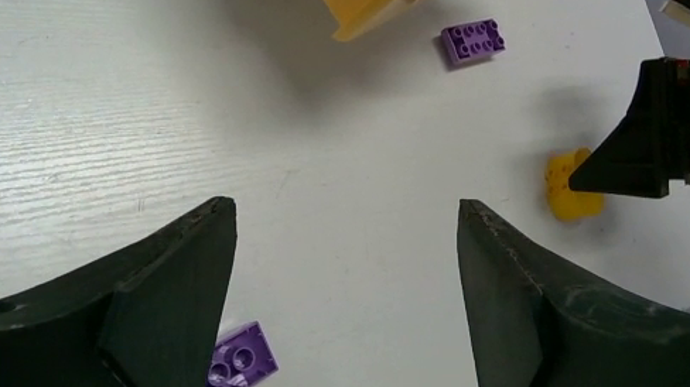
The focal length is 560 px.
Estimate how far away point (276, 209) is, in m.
0.374
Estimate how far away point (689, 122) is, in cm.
40.0
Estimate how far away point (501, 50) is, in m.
0.510
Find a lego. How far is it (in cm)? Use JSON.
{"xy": [567, 205], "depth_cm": 50.1}
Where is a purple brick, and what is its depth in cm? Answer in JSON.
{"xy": [470, 43], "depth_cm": 49.1}
